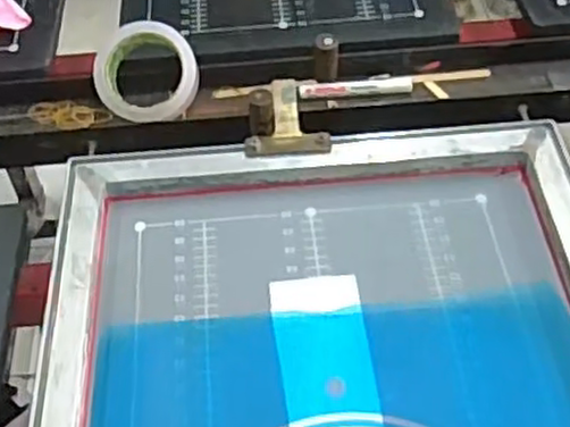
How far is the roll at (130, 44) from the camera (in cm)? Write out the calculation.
Edge pixels: (92, 71), (199, 71)
True size ≈ 10.9 cm
Size in the image = 199 − 92 = 107 px
Focal length ≈ 800 px
Distance from the camera = focal length × true size ÷ size in the image = 800 × 10.9 ÷ 107 = 81.5 cm
